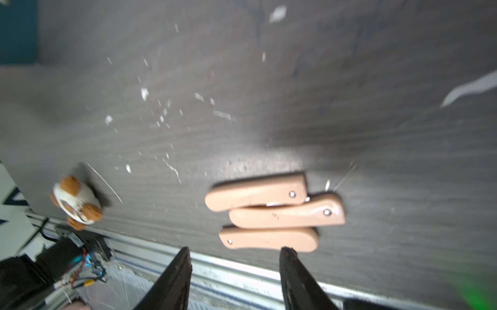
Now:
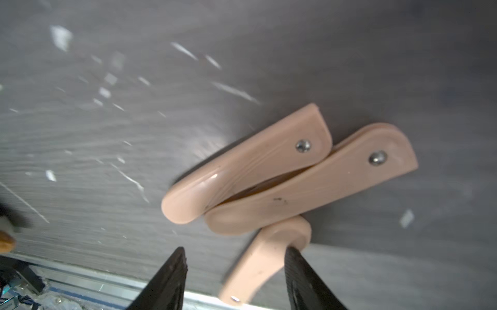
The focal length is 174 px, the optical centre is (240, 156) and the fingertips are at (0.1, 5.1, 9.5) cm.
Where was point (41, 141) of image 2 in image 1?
[126, 147]
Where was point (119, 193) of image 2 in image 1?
[165, 178]
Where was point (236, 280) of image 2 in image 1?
[236, 235]
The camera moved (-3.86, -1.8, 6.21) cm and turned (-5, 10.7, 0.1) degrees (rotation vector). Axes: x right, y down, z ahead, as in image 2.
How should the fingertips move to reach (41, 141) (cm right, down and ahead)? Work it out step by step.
Match in image 1: (126, 147)
Lens distortion: small
With the camera's turn undone = (126, 147) rotated by (5, -10.7, -0.1) degrees = (71, 129)
Parallax in x = 71 - 41 = 30 px
Pixels from centre = 71 - 240 = -169 px
Depth = (focal length · move right - pixels from centre · move ahead) / parallax = (174 · (-3.86) - (-169) · 6.21) / 30 = (-671.64 - (-1049.49)) / 30 = 377.85 / 30 = 12.6 cm
Right of the camera = (x - centre x) · depth / focal length = (41 - 240) · 12.6 / 174 = -14.4 cm
Down from the camera = (y - centre y) · depth / focal length = (141 - 156) · 12.6 / 174 = -1.1 cm
Offset = (right, down, depth) - fingertips = (-14.4, -1.1, 12.6) - (0.1, 5.1, 9.5) = (-14.5, -6.2, 3.1) cm
If I closed now, would that point be between the fingertips? no
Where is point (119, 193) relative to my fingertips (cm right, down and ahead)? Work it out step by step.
Match in image 1: (165, 178)
Lens distortion: small
With the camera's turn undone = (165, 178) rotated by (5, -10.7, -0.1) degrees = (123, 164)
Parallax in y = 164 - 193 = -29 px
Pixels from centre = 164 - 156 = 8 px
Depth = (focal length · move down - pixels from centre · move ahead) / parallax = (174 · (-1.8) - 8 · 6.21) / (-29) = (-313.2 - 49.68) / (-29) = -362.88 / (-29) = 12.5 cm
Right of the camera ≈ -8.7 cm
Down from the camera ≈ 2.5 cm
Offset = (right, down, depth) - fingertips = (-8.7, 2.5, 12.5) - (0.1, 5.1, 9.5) = (-8.8, -2.6, 3.0) cm
If I closed now, would that point be between the fingertips? no
